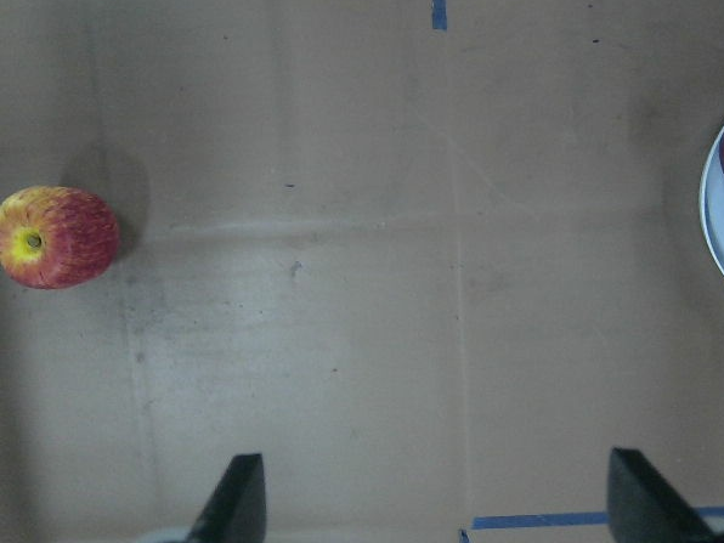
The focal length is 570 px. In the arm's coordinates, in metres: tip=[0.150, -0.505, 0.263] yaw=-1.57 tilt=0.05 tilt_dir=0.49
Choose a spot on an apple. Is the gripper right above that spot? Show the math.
Apple: pixel (57, 230)
Spot straight below the gripper: (417, 316)
Offset right in the image ≈ -0.227 m
Offset up in the image ≈ 0.070 m
Image right, in the arm's axes = (cos(yaw), sin(yaw)) = (cos(-1.57), sin(-1.57)) = (0.001, -1.000)
Image up, in the arm's axes = (-sin(yaw), cos(yaw)) = (1.000, 0.001)
Move = offset right × image right + offset up × image up = -0.227 × (0.001, -1.000) + 0.070 × (1.000, 0.001) = (0.070, 0.227) m
New position = tip + move = (0.150, -0.505) + (0.070, 0.227) = (0.220, -0.278) m
Distance to move = √(0.070² + 0.227²) = 0.238 m
Lined up (within 0.02 m)? 0.238 ≥ 0.02, so no
